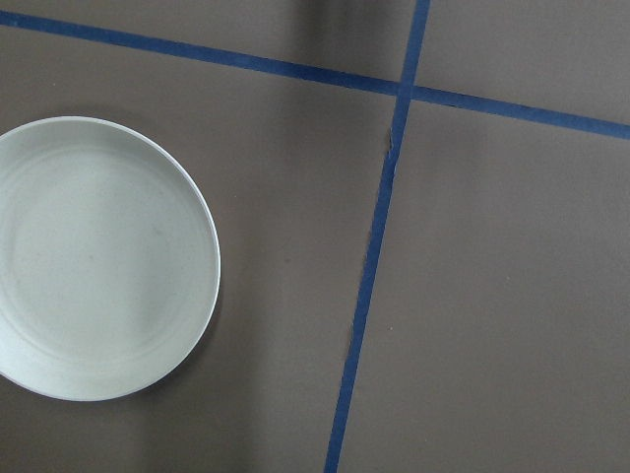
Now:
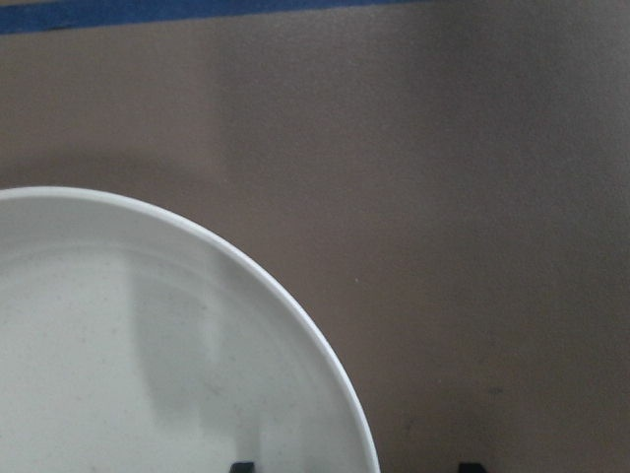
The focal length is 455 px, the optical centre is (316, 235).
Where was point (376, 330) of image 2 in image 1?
[240, 222]
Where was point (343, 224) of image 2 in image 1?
[235, 169]
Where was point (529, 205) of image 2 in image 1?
[319, 180]
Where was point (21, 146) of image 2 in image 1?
[88, 96]
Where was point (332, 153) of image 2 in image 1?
[237, 136]
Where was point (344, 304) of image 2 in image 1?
[227, 207]
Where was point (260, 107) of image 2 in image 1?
[208, 106]
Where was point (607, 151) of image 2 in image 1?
[358, 164]
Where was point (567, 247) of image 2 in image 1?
[332, 203]
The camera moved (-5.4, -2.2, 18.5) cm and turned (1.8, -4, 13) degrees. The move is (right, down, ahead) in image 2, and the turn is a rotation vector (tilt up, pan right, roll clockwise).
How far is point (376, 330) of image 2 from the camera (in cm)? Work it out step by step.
Match in image 1: (240, 222)
Lens distortion: small
With the camera's turn undone = (240, 222) rotated by (-1.8, 4, -13) degrees = (273, 250)
Parallax in x = 273 - 376 = -103 px
Pixels from centre = 273 - 316 = -43 px
Depth = (focal length · move right - pixels from centre · move ahead) / parallax = (455 · (-5.4) - (-43) · 18.5) / (-103) = (-2457 - (-795.5)) / (-103) = -1661.5 / (-103) = 16.1 cm
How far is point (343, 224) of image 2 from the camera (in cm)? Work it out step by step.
Match in image 1: (235, 169)
Lens distortion: small
With the camera's turn undone = (235, 169) rotated by (-1.8, 4, -13) degrees = (256, 200)
Parallax in x = 256 - 343 = -87 px
Pixels from centre = 256 - 316 = -60 px
Depth = (focal length · move right - pixels from centre · move ahead) / parallax = (455 · (-5.4) - (-60) · 18.5) / (-87) = (-2457 - (-1110)) / (-87) = -1347 / (-87) = 15.5 cm
